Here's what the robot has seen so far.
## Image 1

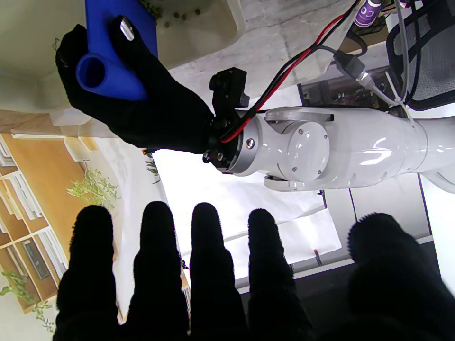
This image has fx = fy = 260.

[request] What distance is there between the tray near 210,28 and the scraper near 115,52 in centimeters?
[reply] Close to 14.7 cm.
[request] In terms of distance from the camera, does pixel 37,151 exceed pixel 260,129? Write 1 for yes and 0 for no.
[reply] 1
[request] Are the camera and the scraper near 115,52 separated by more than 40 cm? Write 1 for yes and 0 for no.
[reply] 0
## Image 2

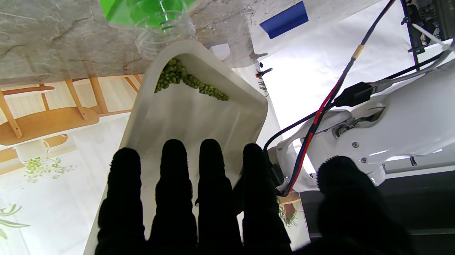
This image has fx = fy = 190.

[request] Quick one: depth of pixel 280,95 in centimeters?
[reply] Close to 171.3 cm.
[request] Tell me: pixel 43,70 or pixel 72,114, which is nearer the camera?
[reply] Pretty sure it's pixel 43,70.
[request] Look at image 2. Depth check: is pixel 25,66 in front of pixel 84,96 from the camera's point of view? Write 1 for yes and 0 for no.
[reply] 1
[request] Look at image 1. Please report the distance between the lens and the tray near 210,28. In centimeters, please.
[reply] The camera is 30.7 cm from the tray near 210,28.
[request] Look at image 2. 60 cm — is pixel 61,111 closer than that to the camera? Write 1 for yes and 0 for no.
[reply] 1
